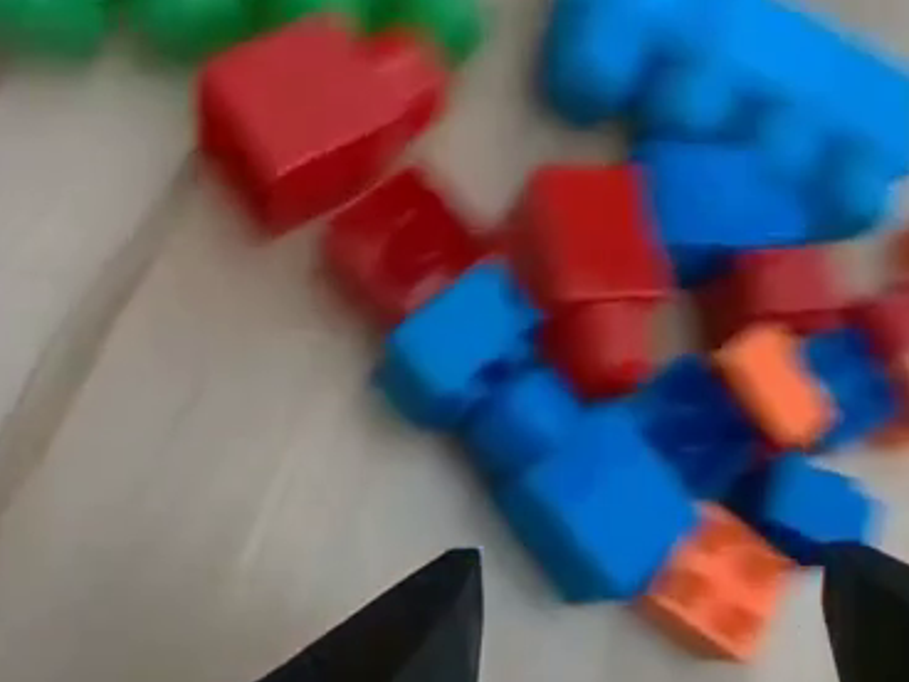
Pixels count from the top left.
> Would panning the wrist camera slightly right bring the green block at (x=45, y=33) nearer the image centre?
no
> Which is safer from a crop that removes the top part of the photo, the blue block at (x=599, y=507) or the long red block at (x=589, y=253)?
the blue block
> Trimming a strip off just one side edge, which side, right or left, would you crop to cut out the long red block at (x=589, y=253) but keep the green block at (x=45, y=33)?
right
